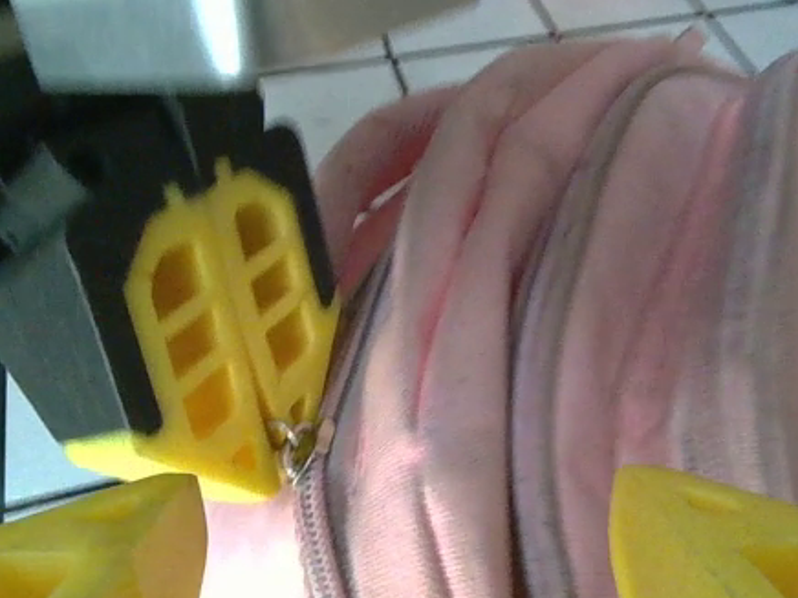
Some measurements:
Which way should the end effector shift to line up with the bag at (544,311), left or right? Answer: right
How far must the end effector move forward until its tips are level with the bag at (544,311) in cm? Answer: about 5.3 cm
